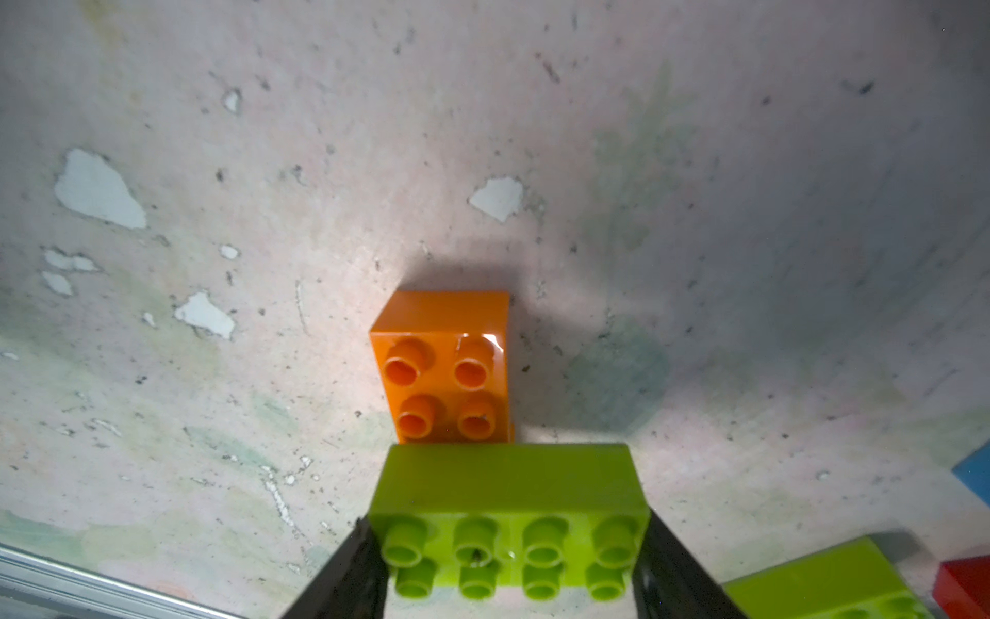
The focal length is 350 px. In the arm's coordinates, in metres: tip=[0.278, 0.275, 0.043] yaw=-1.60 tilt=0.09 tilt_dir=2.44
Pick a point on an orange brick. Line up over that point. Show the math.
Orange brick: pixel (444, 364)
Where the gripper would land: (502, 518)
Error right in the image ≈ -0.013 m
Error up in the image ≈ 0.044 m
Image right, in the arm's axes = (cos(yaw), sin(yaw)) = (cos(-1.60), sin(-1.60)) = (-0.029, -1.000)
Image up, in the arm's axes = (-sin(yaw), cos(yaw)) = (1.000, -0.029)
Move = error right × image right + error up × image up = -0.013 × (-0.029, -1.000) + 0.044 × (1.000, -0.029) = (0.044, 0.012) m
Goal = tip + move = (0.278, 0.275) + (0.044, 0.012) = (0.322, 0.287) m
Distance to move = √(0.044² + 0.012²) = 0.046 m
Lined up before moving (within 0.02 m)? 0.046 ≥ 0.02, so no
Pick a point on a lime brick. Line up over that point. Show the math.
Lime brick: pixel (510, 498)
Where the gripper would land: (502, 518)
Error right in the image ≈ 0.002 m
Error up in the image ≈ 0.022 m
Image right, in the arm's axes = (cos(yaw), sin(yaw)) = (cos(-1.60), sin(-1.60)) = (-0.029, -1.000)
Image up, in the arm's axes = (-sin(yaw), cos(yaw)) = (1.000, -0.029)
Move = error right × image right + error up × image up = 0.002 × (-0.029, -1.000) + 0.022 × (1.000, -0.029) = (0.022, -0.003) m
Goal = tip + move = (0.278, 0.275) + (0.022, -0.003) = (0.300, 0.272) m
Distance to move = √(0.022² + (-0.003)²) = 0.022 m
Lined up before moving (within 0.02 m)? 0.022 ≥ 0.02, so no
